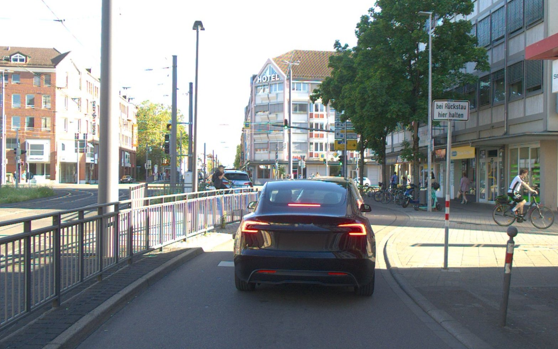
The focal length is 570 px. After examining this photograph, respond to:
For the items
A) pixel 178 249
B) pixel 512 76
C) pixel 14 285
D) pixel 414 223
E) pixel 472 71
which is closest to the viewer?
pixel 14 285

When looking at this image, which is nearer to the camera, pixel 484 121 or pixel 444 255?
pixel 444 255

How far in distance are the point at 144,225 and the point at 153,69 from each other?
1773 cm

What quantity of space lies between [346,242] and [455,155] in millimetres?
27107

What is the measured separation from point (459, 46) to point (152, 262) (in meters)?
24.1

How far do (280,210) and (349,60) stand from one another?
102ft

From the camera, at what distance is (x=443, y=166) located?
127 feet

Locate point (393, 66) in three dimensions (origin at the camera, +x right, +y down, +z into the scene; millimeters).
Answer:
(5484, -4912, 27698)

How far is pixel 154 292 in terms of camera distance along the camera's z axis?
24.2ft

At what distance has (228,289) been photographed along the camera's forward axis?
304 inches

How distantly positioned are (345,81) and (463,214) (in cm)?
1368

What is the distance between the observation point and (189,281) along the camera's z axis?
8176 millimetres

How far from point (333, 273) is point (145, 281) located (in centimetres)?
253

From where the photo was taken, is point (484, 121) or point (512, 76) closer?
point (512, 76)

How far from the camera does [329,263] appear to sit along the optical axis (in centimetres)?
679

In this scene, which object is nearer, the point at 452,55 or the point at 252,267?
the point at 252,267

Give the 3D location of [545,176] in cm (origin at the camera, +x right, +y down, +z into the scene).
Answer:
(1184, 9, 2579)

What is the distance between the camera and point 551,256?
11.0m

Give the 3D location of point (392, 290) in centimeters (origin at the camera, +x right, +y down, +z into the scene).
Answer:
(157, 152, 801)

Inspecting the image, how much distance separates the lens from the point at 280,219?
22.6 ft

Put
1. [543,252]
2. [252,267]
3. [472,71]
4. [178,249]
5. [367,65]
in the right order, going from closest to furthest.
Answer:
[252,267] → [178,249] → [543,252] → [367,65] → [472,71]

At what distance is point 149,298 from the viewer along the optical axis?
23.1 feet

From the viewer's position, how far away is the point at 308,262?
686 centimetres
